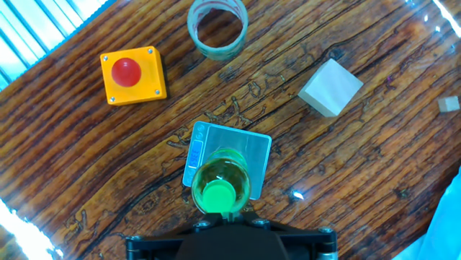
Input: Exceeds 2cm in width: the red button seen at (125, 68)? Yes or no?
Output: Yes
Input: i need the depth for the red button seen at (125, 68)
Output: It's 44.6cm away.
